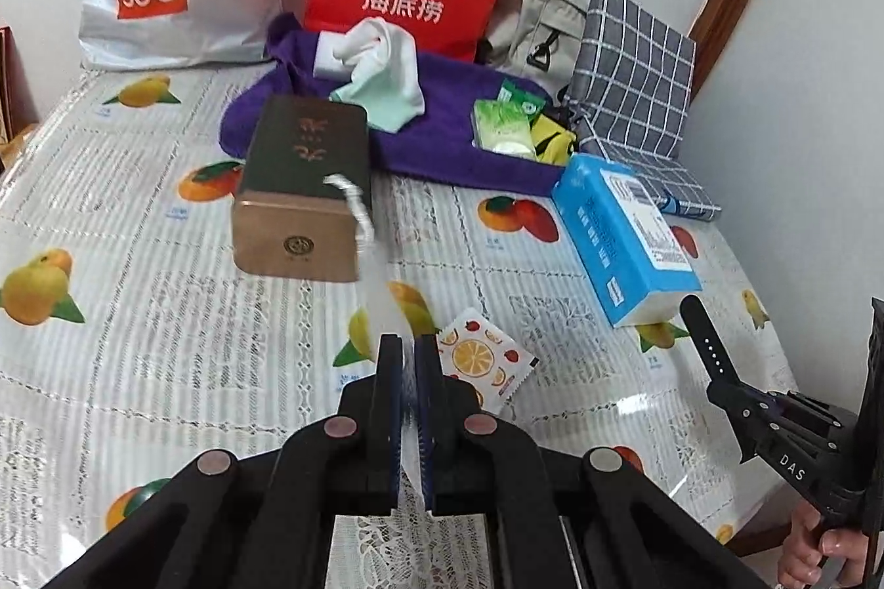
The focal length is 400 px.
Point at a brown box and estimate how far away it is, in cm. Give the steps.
Location: (303, 188)
Edge pixels: (240, 182), (370, 195)
Size in the image = √((370 - 240)² + (195 - 182)²) = 131 px
True size ≈ 7.5 cm
Depth = focal length × true size / size in the image = 400 × 7.5 / 131 = 22.9 cm
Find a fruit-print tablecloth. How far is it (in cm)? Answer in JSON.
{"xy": [104, 247], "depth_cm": 22.0}
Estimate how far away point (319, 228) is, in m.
0.222
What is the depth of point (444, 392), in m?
0.089
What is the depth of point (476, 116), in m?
0.380
